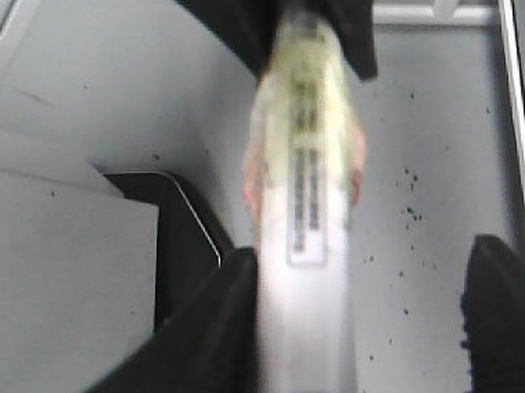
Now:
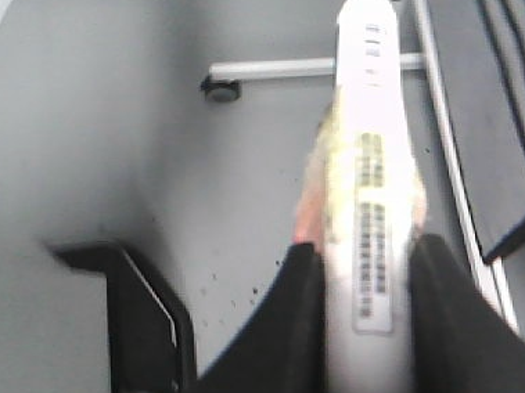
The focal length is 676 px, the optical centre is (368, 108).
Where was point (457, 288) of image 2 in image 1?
on the gripper
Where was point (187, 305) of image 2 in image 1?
[233, 239]
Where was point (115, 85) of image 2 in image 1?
[176, 15]
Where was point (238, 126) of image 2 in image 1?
hidden
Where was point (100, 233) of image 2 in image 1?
[154, 163]
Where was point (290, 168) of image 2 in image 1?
hidden
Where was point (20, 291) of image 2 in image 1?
[74, 219]
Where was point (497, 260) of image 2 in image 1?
out of view
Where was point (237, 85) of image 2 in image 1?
hidden
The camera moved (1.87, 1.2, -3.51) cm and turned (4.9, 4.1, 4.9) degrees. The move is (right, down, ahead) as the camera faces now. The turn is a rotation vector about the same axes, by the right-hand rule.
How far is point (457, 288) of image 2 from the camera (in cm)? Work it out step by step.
Match in image 1: it moves with the camera, so can't triangulate
Depth by eye: about 9.5 cm
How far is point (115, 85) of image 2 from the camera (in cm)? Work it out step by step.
Match in image 1: (176, 15)
Lens distortion: small
Corrected for the turn = (176, 15) rotated by (-4.9, -4.1, -4.9) degrees = (119, 91)
Disparity in y = 91 - 85 = 6 px, too small to triangulate
Depth by eye: about 119.4 cm
